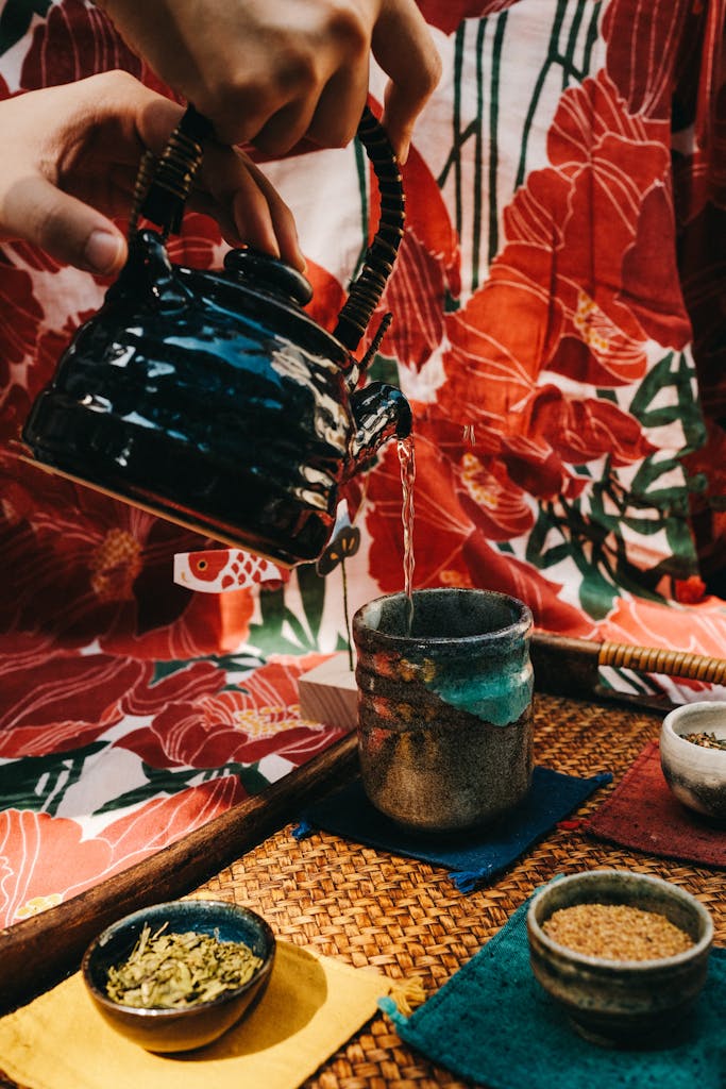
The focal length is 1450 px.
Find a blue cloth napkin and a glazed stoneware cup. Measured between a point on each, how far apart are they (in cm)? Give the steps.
Blue cloth napkin: at (460, 847), depth ≈ 66.9 cm
Glazed stoneware cup: at (444, 706), depth ≈ 64.0 cm
Difference in the image plane ≈ 6.9 cm
Depth difference = 66.9 − 64.0 = 2.9 cm
Straight-line distance = √(difference in the image plane² + depth difference²) = √(6.9² + 2.9²) = 7.5 cm
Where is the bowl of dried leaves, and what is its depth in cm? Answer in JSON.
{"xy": [179, 971], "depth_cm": 55.4}
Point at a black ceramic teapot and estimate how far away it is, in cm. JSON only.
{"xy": [222, 379], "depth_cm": 49.6}
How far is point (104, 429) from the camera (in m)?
0.491
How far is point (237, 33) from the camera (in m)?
0.471
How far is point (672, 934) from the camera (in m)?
0.549
